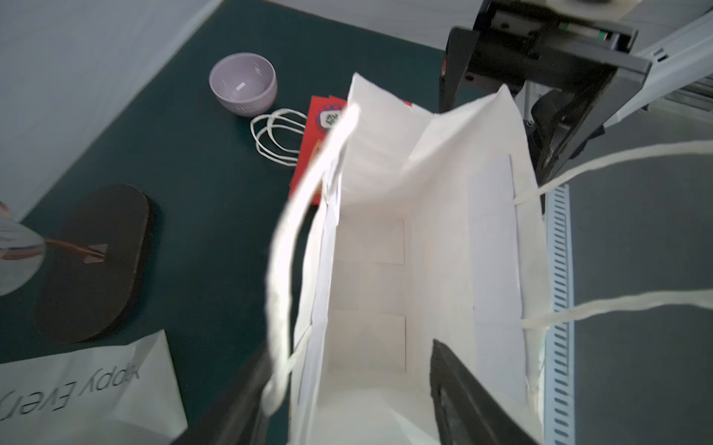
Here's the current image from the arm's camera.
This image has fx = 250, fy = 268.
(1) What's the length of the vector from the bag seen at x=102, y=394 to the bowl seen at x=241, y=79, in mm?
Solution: 471 mm
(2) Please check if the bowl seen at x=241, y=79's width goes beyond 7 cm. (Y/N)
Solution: Y
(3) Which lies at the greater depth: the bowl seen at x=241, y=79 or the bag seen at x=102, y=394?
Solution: The bowl
